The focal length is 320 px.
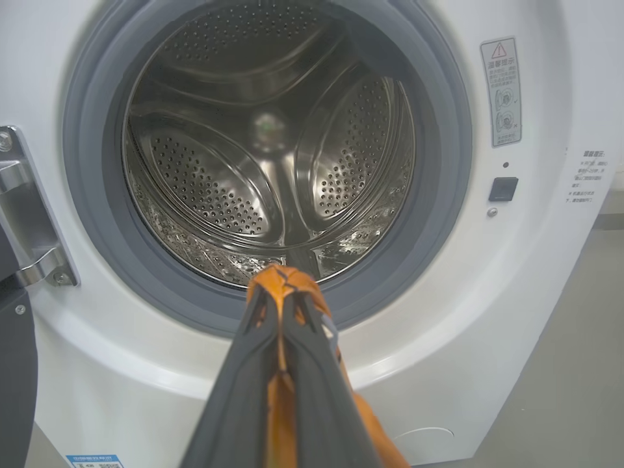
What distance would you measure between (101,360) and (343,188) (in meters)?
0.476

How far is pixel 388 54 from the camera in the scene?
0.813 feet

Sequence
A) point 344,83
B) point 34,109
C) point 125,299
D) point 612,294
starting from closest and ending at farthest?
point 34,109
point 125,299
point 344,83
point 612,294

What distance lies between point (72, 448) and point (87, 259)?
0.894ft

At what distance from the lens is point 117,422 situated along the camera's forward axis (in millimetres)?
347

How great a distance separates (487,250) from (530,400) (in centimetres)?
46.6

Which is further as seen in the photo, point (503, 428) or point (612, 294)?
point (612, 294)

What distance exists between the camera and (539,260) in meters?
0.316

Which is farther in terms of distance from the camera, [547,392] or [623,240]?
[623,240]

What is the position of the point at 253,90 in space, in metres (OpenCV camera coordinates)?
(-0.096, -0.236, 0.510)

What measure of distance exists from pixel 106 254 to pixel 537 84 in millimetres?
379

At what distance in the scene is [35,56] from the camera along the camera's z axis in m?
0.190

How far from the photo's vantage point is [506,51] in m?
0.236

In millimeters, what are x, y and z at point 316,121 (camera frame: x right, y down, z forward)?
(8, -200, 564)

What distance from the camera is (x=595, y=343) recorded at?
28.58 inches

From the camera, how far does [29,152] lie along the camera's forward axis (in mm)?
217

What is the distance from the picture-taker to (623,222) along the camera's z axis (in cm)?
121.2

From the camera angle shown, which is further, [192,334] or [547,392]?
[547,392]

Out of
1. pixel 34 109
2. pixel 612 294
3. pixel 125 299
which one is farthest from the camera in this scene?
pixel 612 294

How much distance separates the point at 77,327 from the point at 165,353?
0.090 meters

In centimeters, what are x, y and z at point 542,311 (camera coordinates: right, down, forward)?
(24.5, 8.3, 35.4)

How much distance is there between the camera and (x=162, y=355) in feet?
1.095

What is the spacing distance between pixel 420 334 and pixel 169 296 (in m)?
0.266
